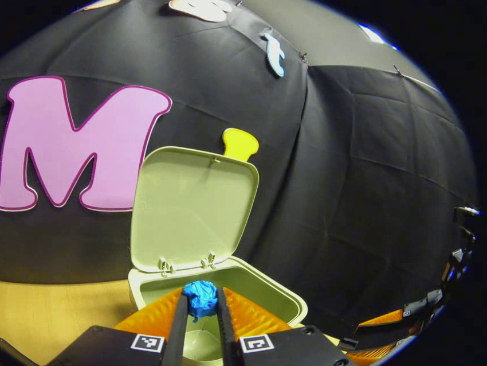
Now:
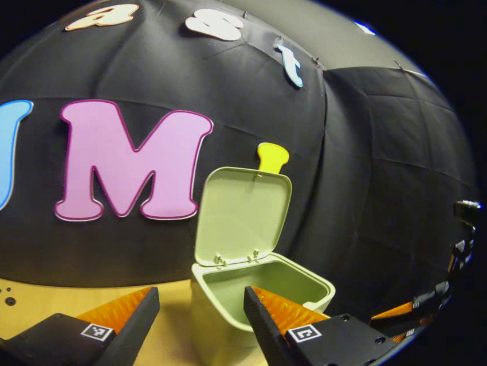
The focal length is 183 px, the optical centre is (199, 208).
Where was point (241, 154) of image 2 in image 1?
[203, 139]
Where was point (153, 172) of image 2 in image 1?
[94, 155]
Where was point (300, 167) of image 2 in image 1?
[270, 159]
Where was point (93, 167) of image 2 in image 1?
[28, 149]
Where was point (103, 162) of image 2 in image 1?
[39, 143]
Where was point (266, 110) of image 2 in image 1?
[237, 94]
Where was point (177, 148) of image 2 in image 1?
[125, 128]
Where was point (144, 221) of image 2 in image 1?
[86, 212]
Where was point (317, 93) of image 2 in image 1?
[297, 86]
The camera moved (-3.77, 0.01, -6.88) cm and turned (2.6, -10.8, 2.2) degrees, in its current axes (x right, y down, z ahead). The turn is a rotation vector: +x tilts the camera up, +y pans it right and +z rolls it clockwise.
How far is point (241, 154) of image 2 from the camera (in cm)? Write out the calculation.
In image 1: (203, 139)
Lens distortion: too large to triangulate
Depth ~ 48.8 cm
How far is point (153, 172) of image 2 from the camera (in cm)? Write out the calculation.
In image 1: (94, 155)
Lens distortion: too large to triangulate
Depth ~ 39.7 cm
